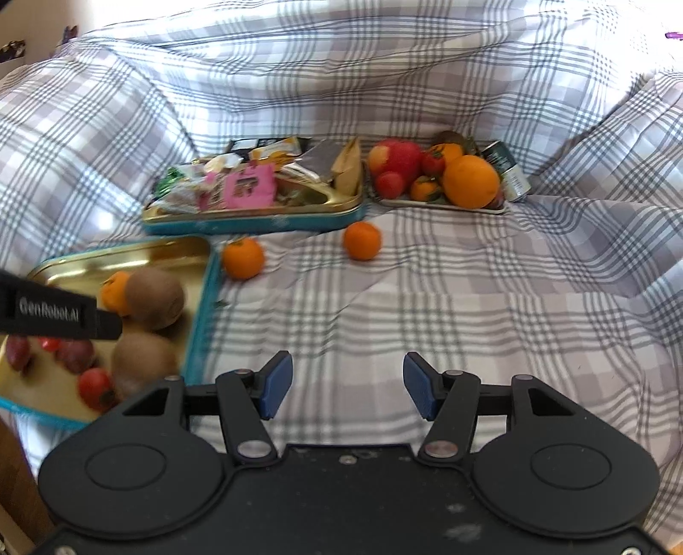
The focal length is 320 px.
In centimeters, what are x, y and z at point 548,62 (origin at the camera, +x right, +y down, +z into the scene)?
(27.7, -30.7, 30.2)

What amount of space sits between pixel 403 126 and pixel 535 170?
0.745ft

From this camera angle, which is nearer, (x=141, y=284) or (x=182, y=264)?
(x=141, y=284)

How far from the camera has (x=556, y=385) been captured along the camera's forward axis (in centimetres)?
20.1

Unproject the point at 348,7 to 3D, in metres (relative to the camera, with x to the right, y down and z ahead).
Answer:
(-0.003, -0.370, 0.314)

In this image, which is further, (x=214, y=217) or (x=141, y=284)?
(x=214, y=217)

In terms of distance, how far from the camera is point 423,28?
34.8 cm

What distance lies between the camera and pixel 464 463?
0.052m

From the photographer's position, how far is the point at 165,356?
0.617 feet

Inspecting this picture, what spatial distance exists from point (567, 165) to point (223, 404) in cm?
48.7

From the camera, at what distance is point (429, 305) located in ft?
0.877

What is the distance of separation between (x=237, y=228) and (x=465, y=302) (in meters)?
0.255

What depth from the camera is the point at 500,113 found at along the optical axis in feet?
1.317

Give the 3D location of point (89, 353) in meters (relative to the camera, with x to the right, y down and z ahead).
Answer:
(-0.222, 0.062, 0.199)

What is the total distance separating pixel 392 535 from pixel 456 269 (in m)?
0.291

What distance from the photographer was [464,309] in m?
0.264

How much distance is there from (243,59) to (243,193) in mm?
250

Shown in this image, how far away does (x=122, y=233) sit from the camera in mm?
359

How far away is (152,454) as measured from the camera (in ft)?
0.155

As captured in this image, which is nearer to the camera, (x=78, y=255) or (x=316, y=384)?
(x=316, y=384)

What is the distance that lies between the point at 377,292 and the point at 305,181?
175 mm

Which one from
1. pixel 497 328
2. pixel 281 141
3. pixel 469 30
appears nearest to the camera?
pixel 497 328

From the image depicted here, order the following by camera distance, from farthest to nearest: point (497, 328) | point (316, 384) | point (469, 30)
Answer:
point (469, 30)
point (497, 328)
point (316, 384)
